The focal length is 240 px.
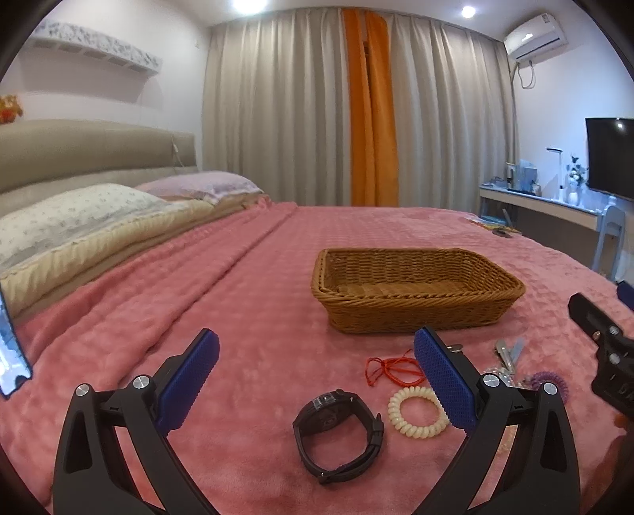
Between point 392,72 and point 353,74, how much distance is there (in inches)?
15.42

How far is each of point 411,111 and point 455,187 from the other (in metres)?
0.801

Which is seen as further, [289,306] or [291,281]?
[291,281]

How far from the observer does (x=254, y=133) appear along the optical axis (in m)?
1.905

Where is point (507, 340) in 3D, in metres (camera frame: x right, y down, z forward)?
(0.241, 0.100, 0.227)

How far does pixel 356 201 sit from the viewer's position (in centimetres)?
204.6

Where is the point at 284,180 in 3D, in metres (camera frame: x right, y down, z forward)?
(-0.284, -0.714, 2.028)

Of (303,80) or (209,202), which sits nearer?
(209,202)

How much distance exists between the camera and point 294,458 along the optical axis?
0.132m

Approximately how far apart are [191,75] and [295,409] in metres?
2.514

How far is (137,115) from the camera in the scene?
3.402ft

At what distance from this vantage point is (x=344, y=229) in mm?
835

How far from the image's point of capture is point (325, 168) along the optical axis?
1951mm

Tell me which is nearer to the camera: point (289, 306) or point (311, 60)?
point (289, 306)

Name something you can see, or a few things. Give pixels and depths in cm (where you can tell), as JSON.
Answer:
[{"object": "cream coil hair tie", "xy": [416, 412]}, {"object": "empty wicker basket", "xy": [416, 289]}, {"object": "black watch", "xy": [337, 432], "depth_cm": 15.5}, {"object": "red cord", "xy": [392, 368]}]

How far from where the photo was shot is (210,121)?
6.199ft

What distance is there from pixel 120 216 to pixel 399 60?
95.99 inches

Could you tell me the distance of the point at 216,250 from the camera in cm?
57.7
